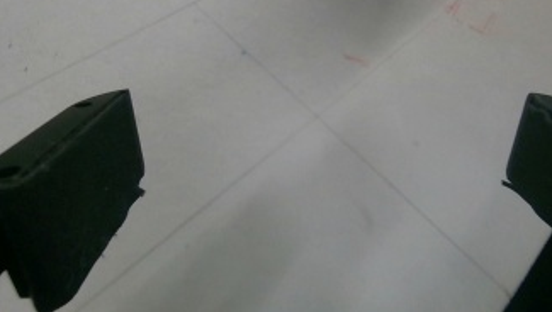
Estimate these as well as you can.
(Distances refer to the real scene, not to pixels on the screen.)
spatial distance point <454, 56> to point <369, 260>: 5 in
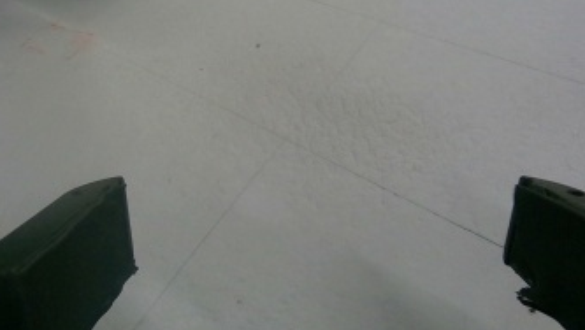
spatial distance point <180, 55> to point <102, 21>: 3 in
